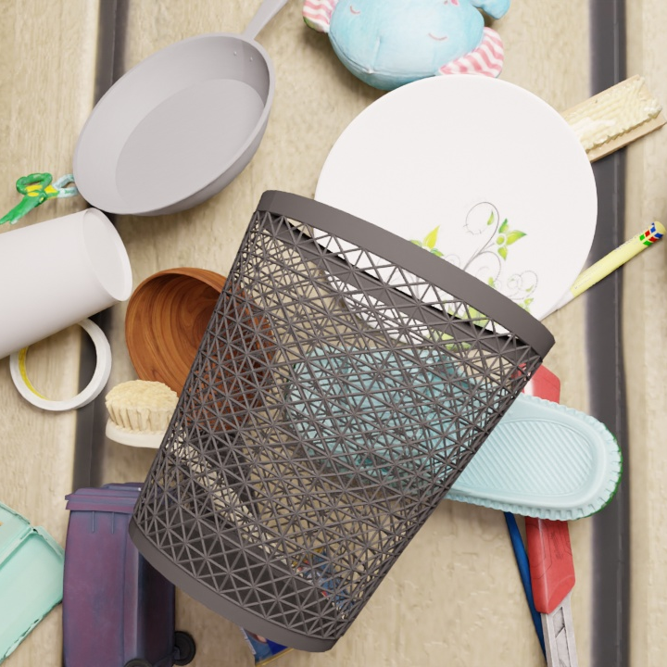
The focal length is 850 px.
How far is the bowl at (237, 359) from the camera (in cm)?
73.7
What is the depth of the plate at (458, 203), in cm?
72.7
